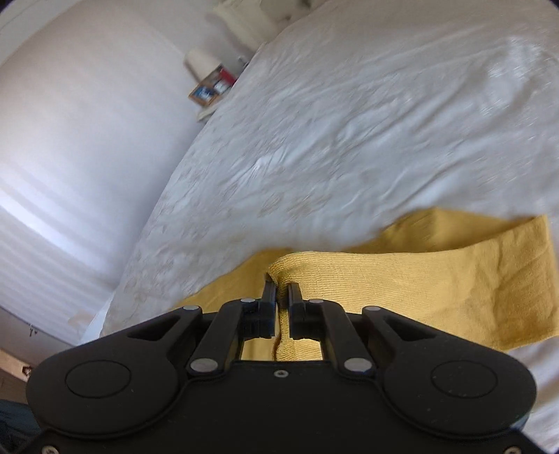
- farthest of pixel (x=426, y=214) and pixel (x=87, y=152): pixel (x=87, y=152)
- pixel (x=197, y=14) depth from viewpoint (cm): 124.8
- 3D distance between pixel (x=476, y=328) and pixel (x=454, y=182) (cm): 18.8
- pixel (x=454, y=182) distance to camera (cm): 28.5
- pixel (x=298, y=5) to pixel (x=197, y=14) dist (cm): 73.2
- camera depth of pixel (x=476, y=328) (cm): 19.6
- depth reading for pixel (x=89, y=133) (cm): 115.8
- pixel (x=298, y=5) depth estimate (cm): 104.5
